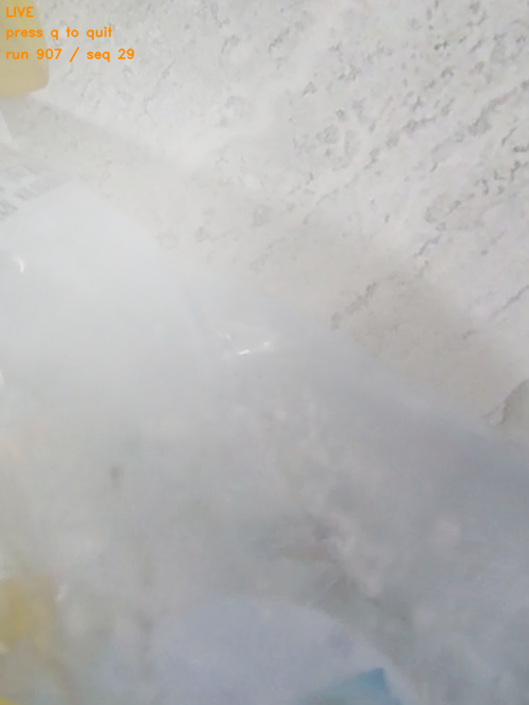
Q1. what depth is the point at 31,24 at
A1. 79 mm.

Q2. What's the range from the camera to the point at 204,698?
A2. 104 mm.

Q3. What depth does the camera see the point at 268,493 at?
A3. 93 mm.

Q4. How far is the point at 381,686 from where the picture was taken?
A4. 101 mm.

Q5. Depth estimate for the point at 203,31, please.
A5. 87 mm.

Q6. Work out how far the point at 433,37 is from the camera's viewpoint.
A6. 86 mm.

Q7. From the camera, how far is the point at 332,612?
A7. 98 mm.

